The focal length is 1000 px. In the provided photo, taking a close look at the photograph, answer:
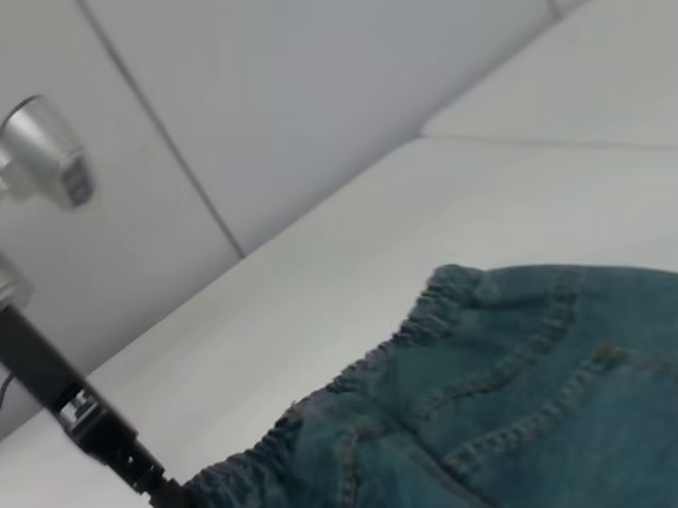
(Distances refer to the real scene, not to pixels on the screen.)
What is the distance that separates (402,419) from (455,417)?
0.106 feet

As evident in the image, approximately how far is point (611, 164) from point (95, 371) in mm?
470

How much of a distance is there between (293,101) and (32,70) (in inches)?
9.10

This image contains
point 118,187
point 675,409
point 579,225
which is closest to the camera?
point 675,409

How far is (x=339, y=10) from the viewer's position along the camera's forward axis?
0.907 m

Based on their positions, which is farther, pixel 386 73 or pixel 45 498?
pixel 386 73

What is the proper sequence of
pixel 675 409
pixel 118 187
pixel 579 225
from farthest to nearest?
pixel 118 187 > pixel 579 225 > pixel 675 409

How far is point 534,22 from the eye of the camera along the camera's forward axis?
3.275 feet

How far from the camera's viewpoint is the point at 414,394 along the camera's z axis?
548 millimetres

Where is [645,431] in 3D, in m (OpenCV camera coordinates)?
(0.132, 0.076, 0.439)

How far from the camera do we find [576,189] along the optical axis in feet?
2.237

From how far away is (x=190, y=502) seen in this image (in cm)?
54.5

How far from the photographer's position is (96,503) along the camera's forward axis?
2.131 ft

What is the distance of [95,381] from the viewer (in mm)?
843

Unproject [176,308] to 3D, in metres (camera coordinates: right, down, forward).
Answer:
(-0.148, 0.050, 0.901)

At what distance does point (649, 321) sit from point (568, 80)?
0.407 m

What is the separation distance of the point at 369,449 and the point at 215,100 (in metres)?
0.449

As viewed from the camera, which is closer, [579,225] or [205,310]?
[579,225]

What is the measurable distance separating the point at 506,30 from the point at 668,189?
411 millimetres

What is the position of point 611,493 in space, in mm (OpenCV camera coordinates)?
(111, 99, 417)

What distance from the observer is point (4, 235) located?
0.817 m

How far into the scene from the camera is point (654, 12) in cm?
88.0

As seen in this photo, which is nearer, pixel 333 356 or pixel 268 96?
pixel 333 356
